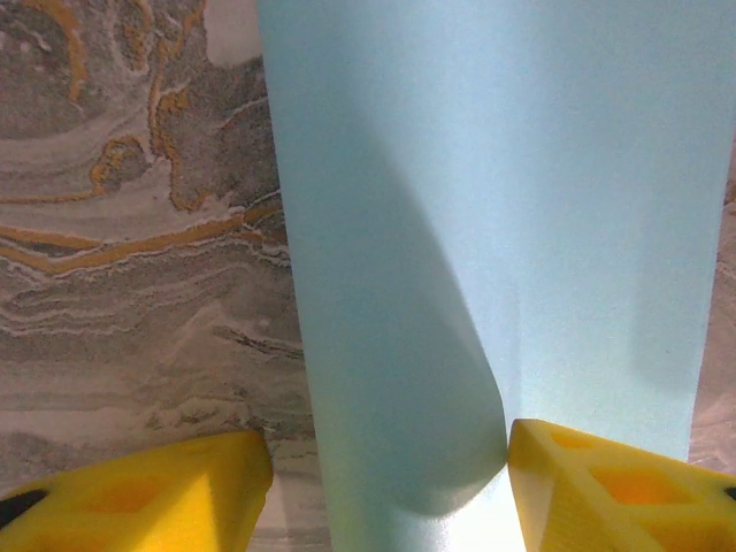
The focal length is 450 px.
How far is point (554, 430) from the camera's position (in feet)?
0.27

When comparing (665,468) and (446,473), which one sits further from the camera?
(446,473)

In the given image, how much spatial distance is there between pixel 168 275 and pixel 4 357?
0.03 meters

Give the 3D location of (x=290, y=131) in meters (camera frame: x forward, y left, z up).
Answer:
(0.073, 0.013, 0.023)

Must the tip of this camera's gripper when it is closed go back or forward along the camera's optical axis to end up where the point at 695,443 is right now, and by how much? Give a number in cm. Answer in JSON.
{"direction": "forward", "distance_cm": 1.9}

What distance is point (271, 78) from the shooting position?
7.1cm

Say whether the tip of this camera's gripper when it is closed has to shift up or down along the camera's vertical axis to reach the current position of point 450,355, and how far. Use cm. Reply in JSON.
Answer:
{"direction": "up", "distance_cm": 2.0}

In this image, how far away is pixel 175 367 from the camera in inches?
3.24

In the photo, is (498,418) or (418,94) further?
(498,418)

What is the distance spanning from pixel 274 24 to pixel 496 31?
3.6 cm

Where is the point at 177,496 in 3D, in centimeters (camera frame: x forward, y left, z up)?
(6.3, 2.8, -3.1)

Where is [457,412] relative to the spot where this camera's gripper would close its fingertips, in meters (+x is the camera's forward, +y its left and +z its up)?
(-0.004, -0.015, 0.008)

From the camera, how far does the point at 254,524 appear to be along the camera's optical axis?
0.09 metres

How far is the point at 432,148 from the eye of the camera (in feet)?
0.25

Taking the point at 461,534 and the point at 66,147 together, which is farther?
the point at 461,534

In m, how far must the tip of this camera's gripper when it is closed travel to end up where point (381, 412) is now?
0.01

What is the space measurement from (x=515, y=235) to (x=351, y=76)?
0.04 metres

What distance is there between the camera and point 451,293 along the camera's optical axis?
0.273 ft

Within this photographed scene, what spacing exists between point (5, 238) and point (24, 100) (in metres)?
0.02

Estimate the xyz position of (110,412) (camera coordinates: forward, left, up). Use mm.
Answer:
(82, 48, -25)

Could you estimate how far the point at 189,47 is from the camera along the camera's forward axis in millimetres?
69

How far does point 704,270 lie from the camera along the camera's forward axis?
0.10m

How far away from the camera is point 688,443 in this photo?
0.11 meters

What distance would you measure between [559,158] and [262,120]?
0.05m

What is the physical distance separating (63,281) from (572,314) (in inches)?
3.74
